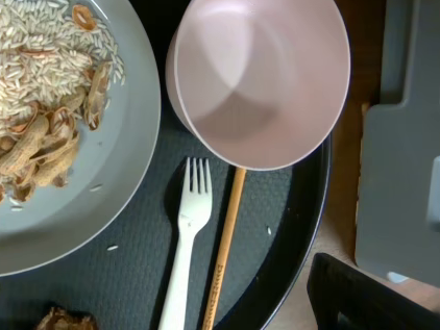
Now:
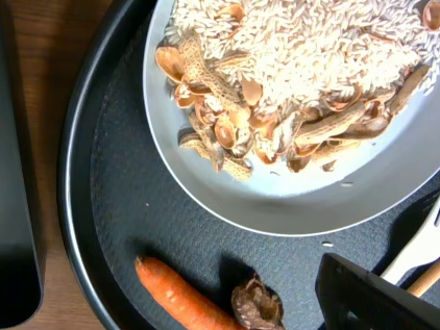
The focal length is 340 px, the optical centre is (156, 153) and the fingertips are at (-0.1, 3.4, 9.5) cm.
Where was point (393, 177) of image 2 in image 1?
[128, 166]
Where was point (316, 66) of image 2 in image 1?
out of view
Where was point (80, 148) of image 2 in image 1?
out of view
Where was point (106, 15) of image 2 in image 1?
out of view
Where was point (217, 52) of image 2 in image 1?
out of view
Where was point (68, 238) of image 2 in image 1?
out of view
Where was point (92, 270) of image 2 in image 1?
out of view
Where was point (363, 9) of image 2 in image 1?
[9, 32]
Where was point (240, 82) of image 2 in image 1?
out of view
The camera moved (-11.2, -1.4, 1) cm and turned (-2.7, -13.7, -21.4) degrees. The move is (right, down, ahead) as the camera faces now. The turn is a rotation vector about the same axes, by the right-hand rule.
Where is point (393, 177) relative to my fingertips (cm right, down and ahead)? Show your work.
Same point in image 1: (128, 166)
Lens distortion: small
Corrected for the turn = (128, 166) rotated by (2.7, 13.7, 21.4) degrees = (208, 154)
Parallax in x = 208 - 393 = -185 px
Pixels from centre = 208 - 156 = 52 px
Depth = (focal length * move right - pixels from centre * move ahead) / parallax = (340 * (-11.2) - 52 * 1) / (-185) = (-3808 - 52) / (-185) = -3860 / (-185) = 20.9 cm
Right of the camera ~ 14.8 cm
Down from the camera ~ 1.5 cm
Offset = (right, down, depth) - fingertips = (14.8, 1.5, 20.9) - (-0.1, 3.4, 9.5) = (14.9, -1.9, 11.4) cm
Would closing now pinch that exact spot? no
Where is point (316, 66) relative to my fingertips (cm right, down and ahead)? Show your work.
Same point in image 1: out of view, so can't triangulate
Estimated depth ~ 17.4 cm
Right of the camera = (x - centre x) * depth / focal length = (316 - 156) * 17.4 / 340 = 8.2 cm
Down from the camera = (y - centre y) * depth / focal length = (66 - 153) * 17.4 / 340 = -4.5 cm
Offset = (right, down, depth) - fingertips = (8.2, -4.5, 17.4) - (-0.1, 3.4, 9.5) = (8.3, -7.9, 7.9) cm
Would closing now pinch that exact spot? no
